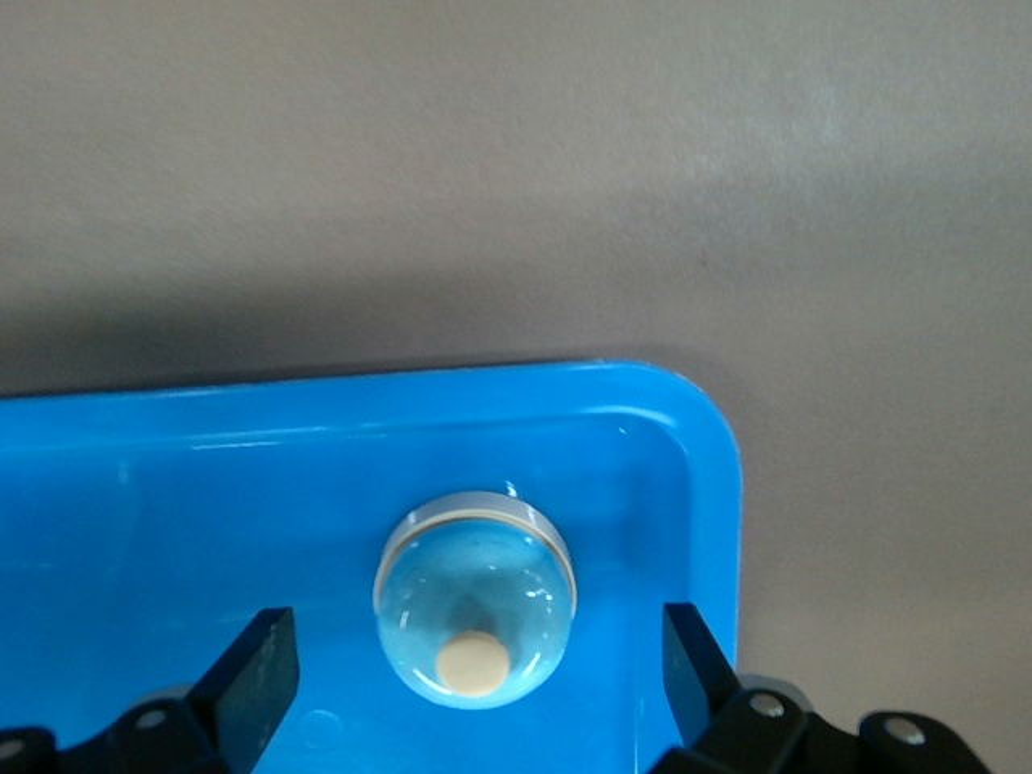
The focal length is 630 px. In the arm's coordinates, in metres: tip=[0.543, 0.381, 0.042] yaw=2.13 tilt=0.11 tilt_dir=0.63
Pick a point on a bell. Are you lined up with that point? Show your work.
Bell: at (476, 599)
Going straight down, the gripper lands at: (479, 596)
Error right in the image ≈ -0.001 m
Error up in the image ≈ -0.002 m
Image right, in the arm's axes = (cos(yaw), sin(yaw)) = (cos(2.13), sin(2.13)) = (-0.531, 0.848)
Image up, in the arm's axes = (-sin(yaw), cos(yaw)) = (-0.848, -0.531)
Move = error right * image right + error up * image up = -0.001 * (-0.531, 0.848) + (-0.002) * (-0.848, -0.531) = (0.002, 0.000) m
Target = tip + move = (0.543, 0.381) + (0.002, 0.000) = (0.545, 0.381) m
Distance to move = sqrt(0.002^2 + 0.000^2) = 0.002 m
Lined up (within 0.02 m)? 0.002 < 0.02, so yes
